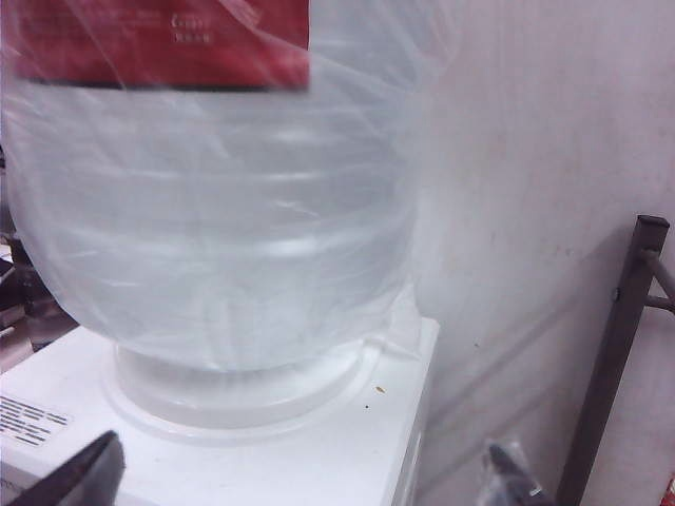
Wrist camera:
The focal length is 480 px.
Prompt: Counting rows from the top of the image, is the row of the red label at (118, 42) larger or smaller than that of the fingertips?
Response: The row number is smaller for the red label at (118, 42).

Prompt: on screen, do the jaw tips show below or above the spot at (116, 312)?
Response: In the shot, the jaw tips are below the spot at (116, 312).

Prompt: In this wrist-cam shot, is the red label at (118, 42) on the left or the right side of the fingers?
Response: Going by the photo, left.

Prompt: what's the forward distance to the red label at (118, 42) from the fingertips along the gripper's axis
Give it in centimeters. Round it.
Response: Estimated 15 centimeters.

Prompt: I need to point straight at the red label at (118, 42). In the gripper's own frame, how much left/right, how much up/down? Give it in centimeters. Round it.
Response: Go 9 centimeters to the left and 5 centimeters up.

